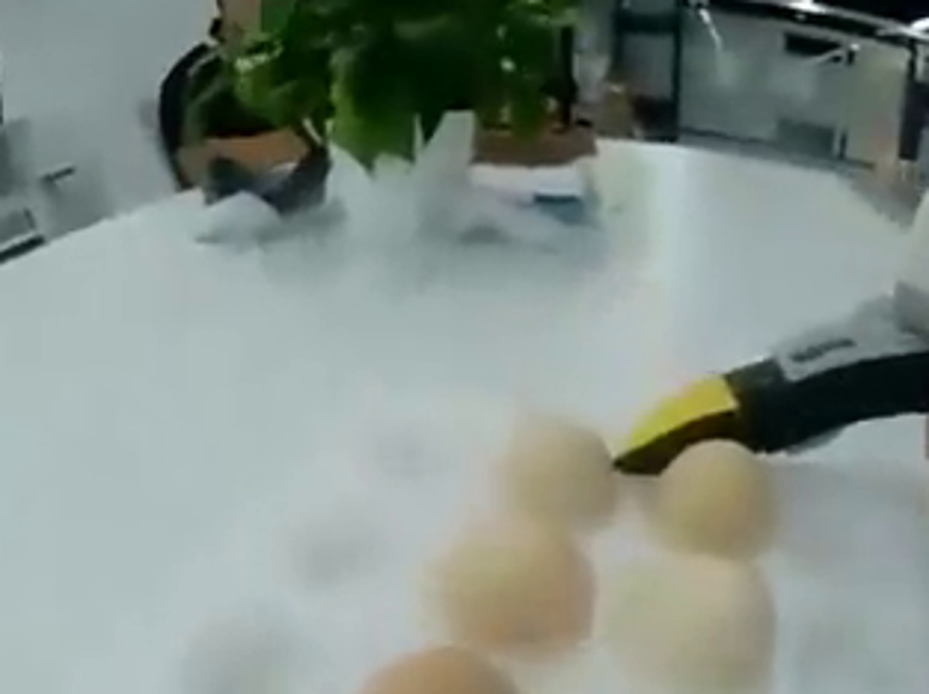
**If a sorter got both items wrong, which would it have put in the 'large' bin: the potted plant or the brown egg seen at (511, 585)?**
The brown egg

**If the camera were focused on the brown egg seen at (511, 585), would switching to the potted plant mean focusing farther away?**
Yes

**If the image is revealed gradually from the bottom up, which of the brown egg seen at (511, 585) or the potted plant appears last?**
The potted plant

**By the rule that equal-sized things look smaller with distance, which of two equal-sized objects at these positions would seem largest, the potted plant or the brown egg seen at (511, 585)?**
The brown egg

